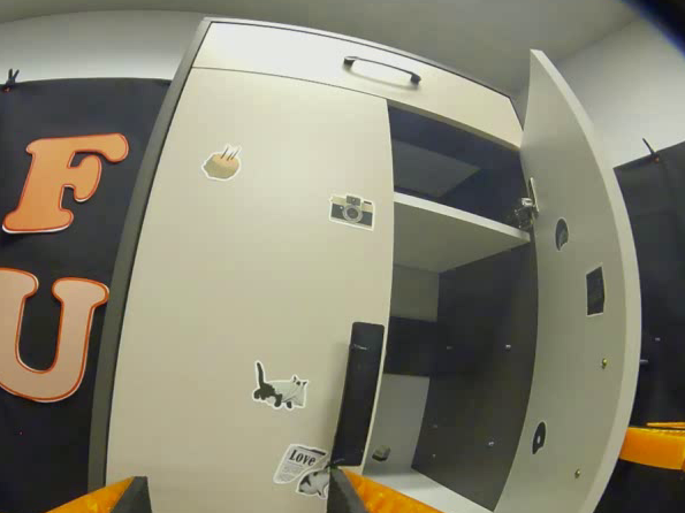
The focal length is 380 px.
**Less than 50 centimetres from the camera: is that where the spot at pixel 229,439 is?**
yes

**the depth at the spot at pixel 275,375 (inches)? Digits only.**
12.5

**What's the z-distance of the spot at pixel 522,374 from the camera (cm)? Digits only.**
46.2

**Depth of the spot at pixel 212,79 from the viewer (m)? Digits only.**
0.405

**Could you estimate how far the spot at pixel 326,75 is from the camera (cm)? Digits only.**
46.7

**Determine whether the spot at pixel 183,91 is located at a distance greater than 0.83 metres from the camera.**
no

